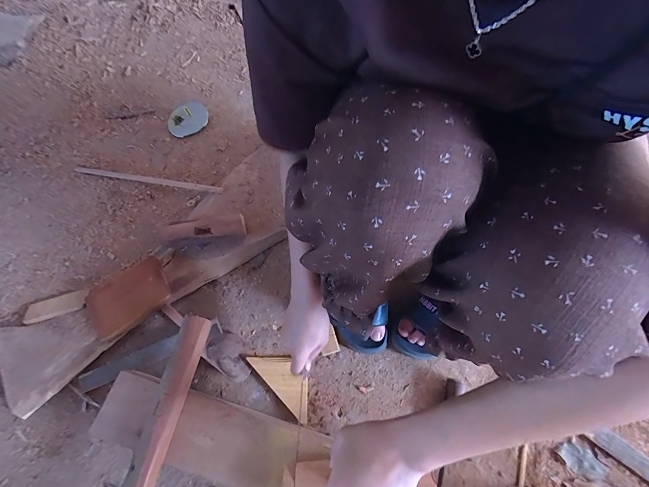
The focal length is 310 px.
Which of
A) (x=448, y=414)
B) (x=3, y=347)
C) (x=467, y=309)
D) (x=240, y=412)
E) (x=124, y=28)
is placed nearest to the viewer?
(x=467, y=309)

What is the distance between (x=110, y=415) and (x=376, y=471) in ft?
1.502

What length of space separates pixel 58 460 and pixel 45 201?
22.28 inches

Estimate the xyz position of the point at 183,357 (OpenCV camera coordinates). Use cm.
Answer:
(-22.7, 18.4, 50.3)

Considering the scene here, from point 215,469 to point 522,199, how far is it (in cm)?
53.8

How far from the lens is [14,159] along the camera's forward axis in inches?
31.23

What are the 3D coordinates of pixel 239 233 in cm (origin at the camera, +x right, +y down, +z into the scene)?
(-18.2, -2.2, 67.0)

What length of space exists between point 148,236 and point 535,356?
2.449 feet

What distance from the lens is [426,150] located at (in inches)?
6.55

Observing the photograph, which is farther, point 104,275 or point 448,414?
point 104,275

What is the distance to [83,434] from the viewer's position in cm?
55.6

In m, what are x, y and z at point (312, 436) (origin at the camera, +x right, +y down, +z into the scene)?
(-0.019, 0.300, 0.485)

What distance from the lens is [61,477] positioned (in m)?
0.533

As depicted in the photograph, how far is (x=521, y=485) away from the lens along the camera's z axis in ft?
1.665

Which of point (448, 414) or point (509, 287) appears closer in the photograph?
point (509, 287)

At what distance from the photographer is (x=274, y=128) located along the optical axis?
34.5 centimetres

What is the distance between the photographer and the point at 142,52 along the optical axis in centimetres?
98.0

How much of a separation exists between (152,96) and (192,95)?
0.375 ft

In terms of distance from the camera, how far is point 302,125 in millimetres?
310

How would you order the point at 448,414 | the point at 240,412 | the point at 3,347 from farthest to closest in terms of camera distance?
the point at 3,347, the point at 240,412, the point at 448,414

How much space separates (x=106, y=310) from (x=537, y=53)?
2.264ft

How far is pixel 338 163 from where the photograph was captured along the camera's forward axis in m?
0.195

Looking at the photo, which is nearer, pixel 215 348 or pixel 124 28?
pixel 215 348
